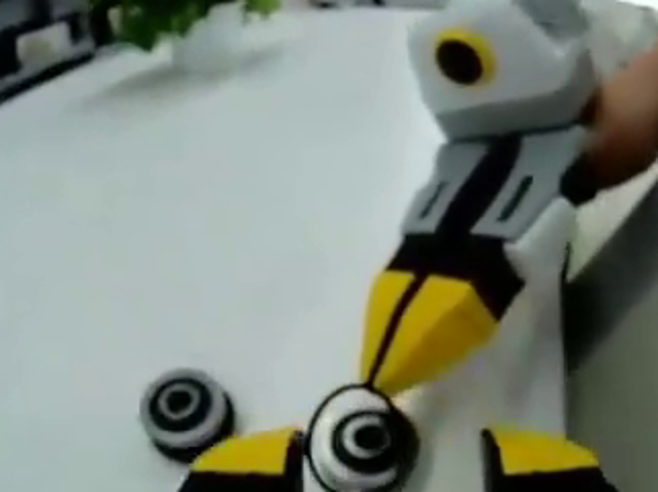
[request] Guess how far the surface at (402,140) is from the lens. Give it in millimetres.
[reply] Somewhere near 441 millimetres.
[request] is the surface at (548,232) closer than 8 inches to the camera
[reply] No
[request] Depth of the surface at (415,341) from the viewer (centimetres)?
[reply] 14.4 centimetres, roughly.
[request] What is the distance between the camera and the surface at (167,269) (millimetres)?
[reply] Maybe 287 millimetres.
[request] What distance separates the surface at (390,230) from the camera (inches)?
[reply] Close to 12.2 inches.
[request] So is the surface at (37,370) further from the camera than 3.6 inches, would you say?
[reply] Yes
